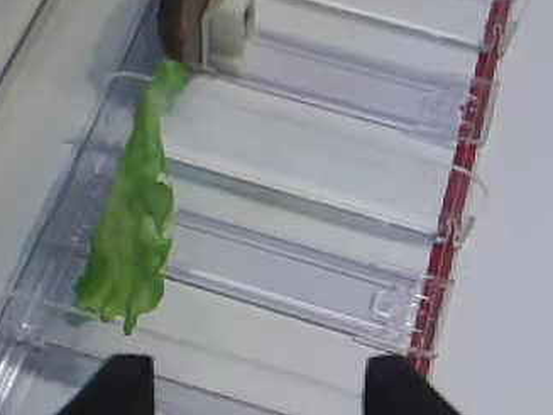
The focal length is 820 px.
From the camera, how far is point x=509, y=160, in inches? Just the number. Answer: 16.4
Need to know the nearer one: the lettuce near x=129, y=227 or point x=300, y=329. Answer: lettuce near x=129, y=227
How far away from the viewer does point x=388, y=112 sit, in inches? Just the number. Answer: 16.7
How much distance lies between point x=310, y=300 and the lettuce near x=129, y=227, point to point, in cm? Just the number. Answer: 10.5
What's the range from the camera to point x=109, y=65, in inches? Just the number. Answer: 16.8
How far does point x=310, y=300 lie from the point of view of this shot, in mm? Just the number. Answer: 372
